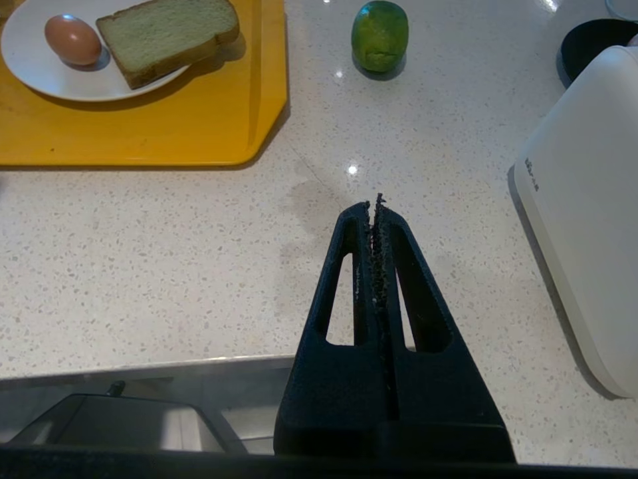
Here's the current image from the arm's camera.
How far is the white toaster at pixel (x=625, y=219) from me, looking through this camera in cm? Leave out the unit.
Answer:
27.8
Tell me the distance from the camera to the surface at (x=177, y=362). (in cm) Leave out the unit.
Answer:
31.7
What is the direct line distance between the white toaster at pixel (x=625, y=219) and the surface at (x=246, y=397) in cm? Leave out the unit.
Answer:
30.1
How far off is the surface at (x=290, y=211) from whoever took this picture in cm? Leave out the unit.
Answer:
38.7
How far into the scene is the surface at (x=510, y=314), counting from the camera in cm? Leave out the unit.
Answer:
35.6
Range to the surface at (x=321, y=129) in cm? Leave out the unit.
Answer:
43.6
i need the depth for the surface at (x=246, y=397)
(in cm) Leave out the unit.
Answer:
33.7
